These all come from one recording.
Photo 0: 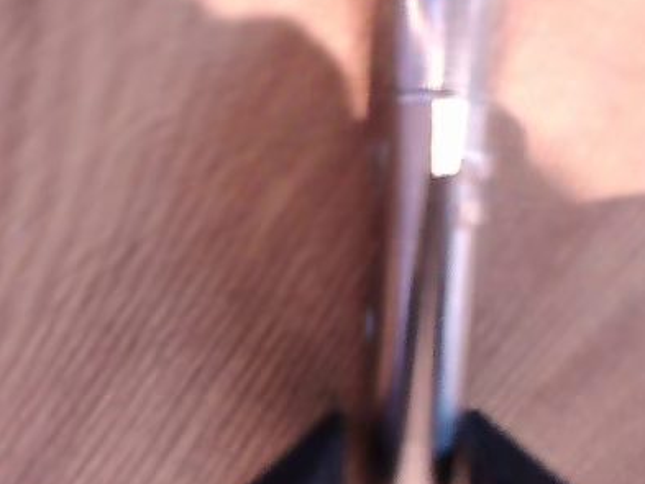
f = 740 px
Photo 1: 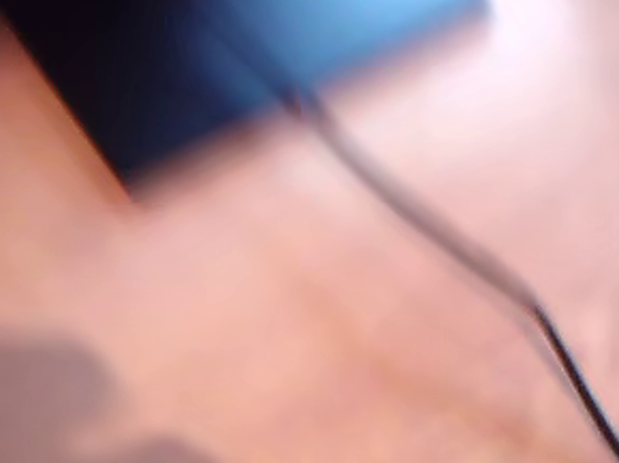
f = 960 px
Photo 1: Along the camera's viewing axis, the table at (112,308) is 0.361 m out.
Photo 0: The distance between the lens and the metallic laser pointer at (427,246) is 0.113 m.
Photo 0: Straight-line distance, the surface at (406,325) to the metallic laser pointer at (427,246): 0.014 m.
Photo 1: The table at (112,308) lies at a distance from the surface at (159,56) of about 0.112 m.
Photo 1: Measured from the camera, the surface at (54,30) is 0.409 m away.
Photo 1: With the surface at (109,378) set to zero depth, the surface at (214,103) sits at 0.054 m.
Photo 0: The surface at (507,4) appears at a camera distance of 0.112 m.
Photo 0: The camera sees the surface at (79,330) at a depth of 0.126 m.
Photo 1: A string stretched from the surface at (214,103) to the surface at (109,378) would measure 0.123 m.
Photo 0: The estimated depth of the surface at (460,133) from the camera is 0.110 m.
